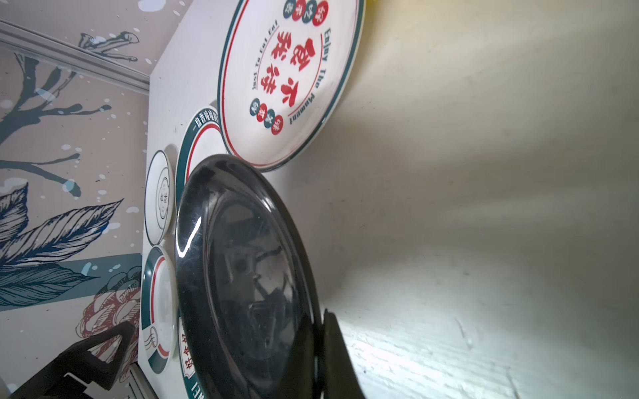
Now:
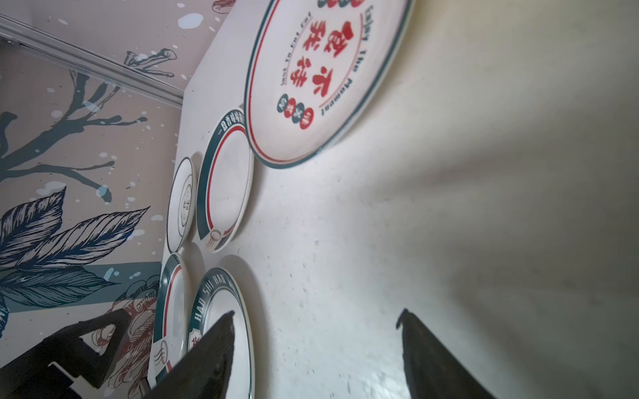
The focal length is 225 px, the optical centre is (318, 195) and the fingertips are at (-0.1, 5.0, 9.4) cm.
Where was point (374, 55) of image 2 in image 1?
[332, 76]
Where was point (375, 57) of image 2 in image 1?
[332, 79]
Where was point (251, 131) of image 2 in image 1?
[226, 132]
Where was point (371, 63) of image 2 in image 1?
[329, 83]
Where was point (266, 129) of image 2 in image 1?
[240, 131]
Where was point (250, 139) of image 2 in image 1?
[225, 139]
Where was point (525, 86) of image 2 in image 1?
[435, 120]
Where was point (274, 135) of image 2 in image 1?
[248, 138]
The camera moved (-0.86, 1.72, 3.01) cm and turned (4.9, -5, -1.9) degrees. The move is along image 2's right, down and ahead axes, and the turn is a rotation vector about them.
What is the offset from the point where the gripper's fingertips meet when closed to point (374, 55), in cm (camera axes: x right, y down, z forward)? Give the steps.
Match in image 1: (332, 76)
Lens distortion: small
Corrected for the turn = (332, 76) rotated by (-4.9, 5, 1.9) degrees = (354, 99)
Parallax in y = 99 - 55 = 44 px
Pixels from centre = 99 - 195 = -96 px
Depth = (focal length * move down - pixels from centre * move ahead) / parallax = (225 * 1.72 - (-96) * 3.01) / 44 = (387 - (-288.96)) / 44 = 675.96 / 44 = 15.4 cm
Right of the camera ~ 3.8 cm
Down from the camera ~ -9.0 cm
From the fingertips = (right, down, depth) - fingertips = (3.8, -9.0, 15.4) - (-0.1, 5.0, 9.4) = (3.9, -14.0, 6.0) cm
Is that point where the fingertips would close? no
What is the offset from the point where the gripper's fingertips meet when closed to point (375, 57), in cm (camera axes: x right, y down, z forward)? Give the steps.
Match in image 1: (332, 79)
Lens distortion: small
Corrected for the turn = (332, 79) rotated by (-4.9, 5, 1.9) degrees = (354, 102)
Parallax in y = 102 - 57 = 45 px
Pixels from centre = 102 - 195 = -93 px
Depth = (focal length * move down - pixels from centre * move ahead) / parallax = (225 * 1.72 - (-93) * 3.01) / 45 = (387 - (-279.93)) / 45 = 666.93 / 45 = 14.8 cm
Right of the camera ~ 3.8 cm
Down from the camera ~ -8.6 cm
From the fingertips = (right, down, depth) - fingertips = (3.8, -8.6, 14.8) - (-0.1, 5.0, 9.4) = (3.9, -13.6, 5.4) cm
Is that point where the fingertips would close? no
